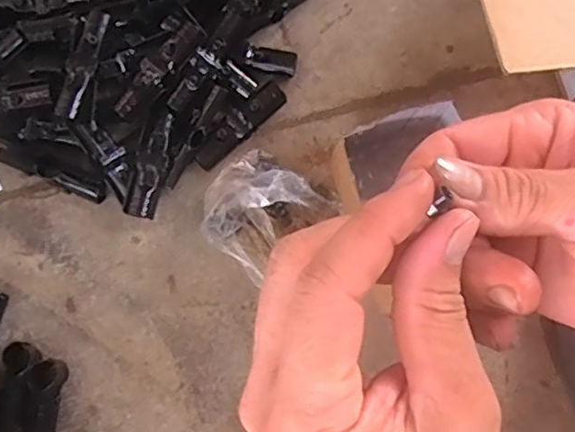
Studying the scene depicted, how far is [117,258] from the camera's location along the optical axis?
720mm

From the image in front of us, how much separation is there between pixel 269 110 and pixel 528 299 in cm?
58.0

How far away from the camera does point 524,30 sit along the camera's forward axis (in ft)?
2.023

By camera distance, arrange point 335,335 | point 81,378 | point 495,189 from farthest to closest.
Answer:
point 81,378 > point 495,189 > point 335,335

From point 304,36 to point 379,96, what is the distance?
0.128 metres

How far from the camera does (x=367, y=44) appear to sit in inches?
31.34

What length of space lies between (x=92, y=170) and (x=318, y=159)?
26.7cm

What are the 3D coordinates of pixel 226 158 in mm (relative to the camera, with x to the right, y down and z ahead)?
(-74, -69, 747)

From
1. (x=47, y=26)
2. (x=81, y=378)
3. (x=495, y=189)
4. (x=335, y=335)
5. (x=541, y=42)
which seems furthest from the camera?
(x=47, y=26)

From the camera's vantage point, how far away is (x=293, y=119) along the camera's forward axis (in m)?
0.763

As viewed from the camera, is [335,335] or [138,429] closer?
[335,335]

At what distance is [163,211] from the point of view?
73.7cm

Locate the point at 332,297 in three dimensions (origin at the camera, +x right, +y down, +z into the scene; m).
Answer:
(0.013, 0.024, 0.181)

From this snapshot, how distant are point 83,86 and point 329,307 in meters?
0.593

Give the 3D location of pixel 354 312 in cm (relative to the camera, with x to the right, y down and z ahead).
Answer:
(2.0, 2.8, 18.3)

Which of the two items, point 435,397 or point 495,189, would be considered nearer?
point 435,397

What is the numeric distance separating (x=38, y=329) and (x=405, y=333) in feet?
1.966

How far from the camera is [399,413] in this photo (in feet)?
0.639

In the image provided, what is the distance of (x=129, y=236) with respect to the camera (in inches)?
28.61

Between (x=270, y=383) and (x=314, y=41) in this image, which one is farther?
(x=314, y=41)

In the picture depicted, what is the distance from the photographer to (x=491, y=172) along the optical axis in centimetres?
21.9

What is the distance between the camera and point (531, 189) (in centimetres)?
21.1

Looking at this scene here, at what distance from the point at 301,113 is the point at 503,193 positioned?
569 mm
